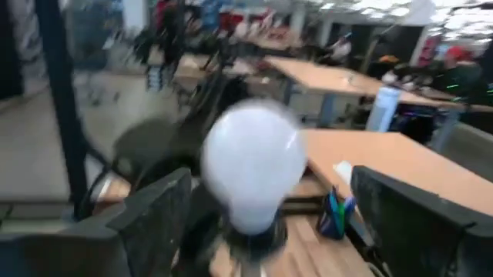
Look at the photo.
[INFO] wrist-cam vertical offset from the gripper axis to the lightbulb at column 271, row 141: up: 0.3 cm
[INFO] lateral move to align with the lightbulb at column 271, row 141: right: 0.4 cm
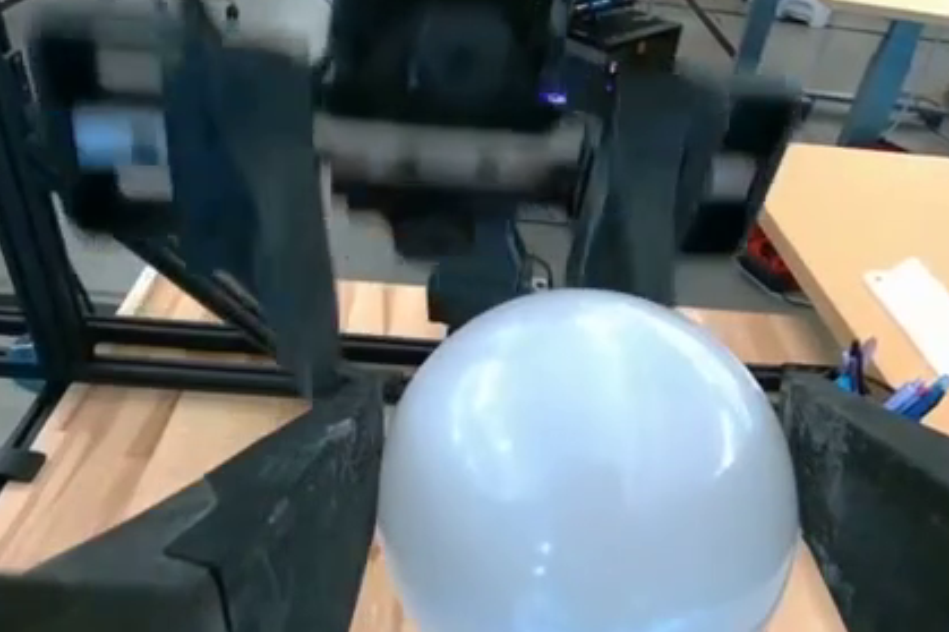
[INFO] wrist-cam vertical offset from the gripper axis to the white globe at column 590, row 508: down: 0.2 cm
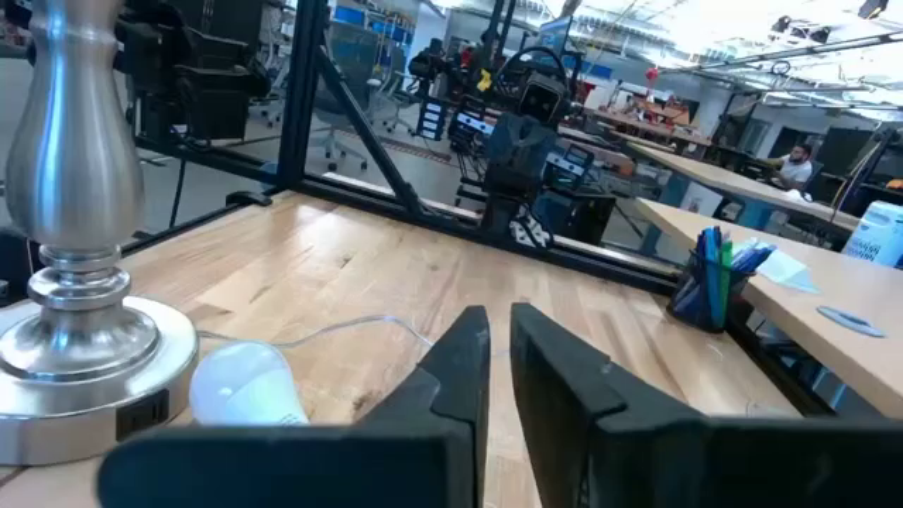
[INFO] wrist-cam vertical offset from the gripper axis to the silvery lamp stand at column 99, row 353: down: 9.1 cm
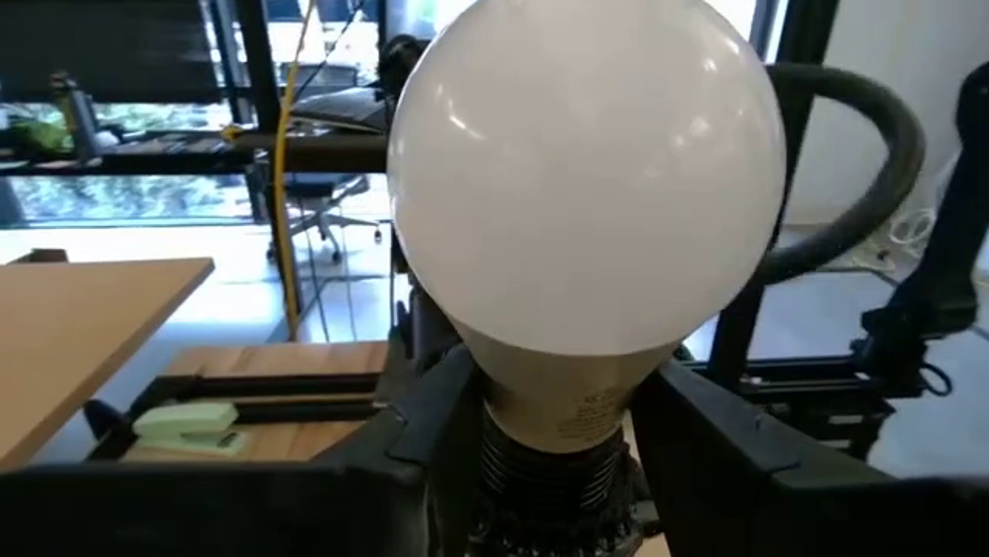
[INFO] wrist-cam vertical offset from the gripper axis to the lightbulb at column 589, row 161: up: 4.8 cm
